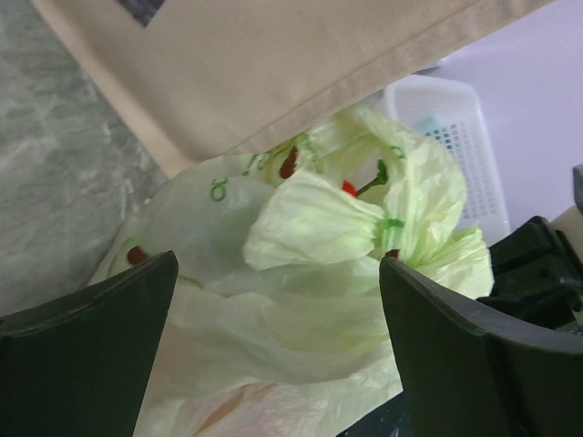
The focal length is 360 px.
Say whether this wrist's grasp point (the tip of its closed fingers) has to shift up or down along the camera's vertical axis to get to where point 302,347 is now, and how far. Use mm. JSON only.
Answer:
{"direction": "down", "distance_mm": 39}

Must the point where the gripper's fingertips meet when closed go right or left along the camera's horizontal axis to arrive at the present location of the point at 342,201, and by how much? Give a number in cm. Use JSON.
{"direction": "right", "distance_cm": 3.0}

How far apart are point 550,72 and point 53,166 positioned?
72.2 centimetres

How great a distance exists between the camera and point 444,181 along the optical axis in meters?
0.18

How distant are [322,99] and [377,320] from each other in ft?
0.38

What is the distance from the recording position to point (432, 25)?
0.15 metres

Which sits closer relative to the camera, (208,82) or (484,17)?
(484,17)

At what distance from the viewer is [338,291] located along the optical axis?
0.590ft

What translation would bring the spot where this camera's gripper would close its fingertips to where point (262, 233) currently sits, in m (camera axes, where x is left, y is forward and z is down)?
(0.006, 0.011, -0.012)

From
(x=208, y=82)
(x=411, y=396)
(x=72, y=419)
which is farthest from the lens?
(x=208, y=82)

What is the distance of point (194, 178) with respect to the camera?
0.22 meters

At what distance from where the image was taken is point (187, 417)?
0.578ft

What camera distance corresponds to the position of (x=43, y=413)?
0.07 meters

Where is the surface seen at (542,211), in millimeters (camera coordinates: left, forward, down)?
(-476, 667, -17)

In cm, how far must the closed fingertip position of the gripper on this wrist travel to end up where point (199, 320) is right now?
4.5

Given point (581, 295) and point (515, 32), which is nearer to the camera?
point (581, 295)

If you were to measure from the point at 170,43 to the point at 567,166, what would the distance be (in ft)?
2.30

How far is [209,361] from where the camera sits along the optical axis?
0.519 ft

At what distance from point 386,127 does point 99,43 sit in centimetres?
17.7

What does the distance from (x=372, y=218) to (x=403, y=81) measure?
24.7cm

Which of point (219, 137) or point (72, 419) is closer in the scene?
point (72, 419)

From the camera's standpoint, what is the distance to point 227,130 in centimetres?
23.2

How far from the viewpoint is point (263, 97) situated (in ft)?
0.66

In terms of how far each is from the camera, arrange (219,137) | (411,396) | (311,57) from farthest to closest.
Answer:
(219,137), (311,57), (411,396)

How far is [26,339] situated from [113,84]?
0.717 feet

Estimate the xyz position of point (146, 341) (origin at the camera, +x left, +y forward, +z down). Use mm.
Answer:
(49, 120, 41)

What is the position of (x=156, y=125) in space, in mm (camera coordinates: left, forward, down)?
(96, 255, -69)
